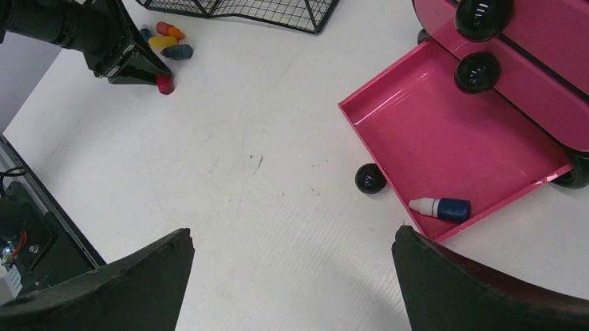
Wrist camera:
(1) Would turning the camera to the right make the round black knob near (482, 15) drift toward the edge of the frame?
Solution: no
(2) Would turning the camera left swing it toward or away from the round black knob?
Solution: away from
